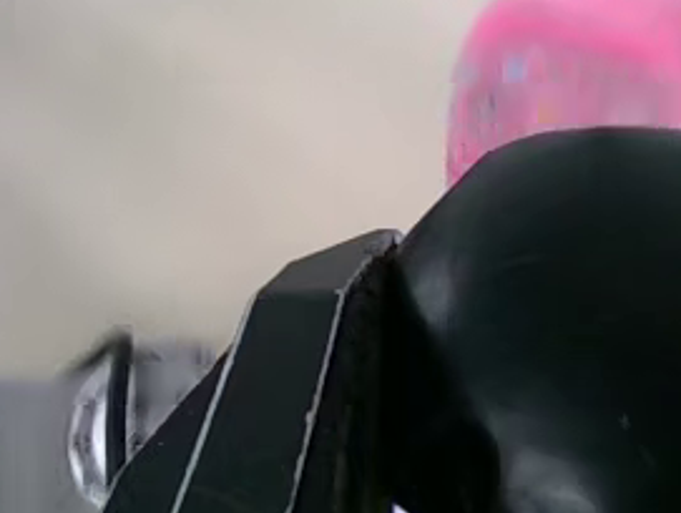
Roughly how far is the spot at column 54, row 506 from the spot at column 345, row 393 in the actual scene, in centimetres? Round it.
Approximately 25 centimetres.

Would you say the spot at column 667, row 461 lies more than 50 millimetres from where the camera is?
Yes.

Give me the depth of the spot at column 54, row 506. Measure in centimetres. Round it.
Approximately 30 centimetres.

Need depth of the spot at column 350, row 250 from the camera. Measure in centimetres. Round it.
Approximately 9 centimetres.

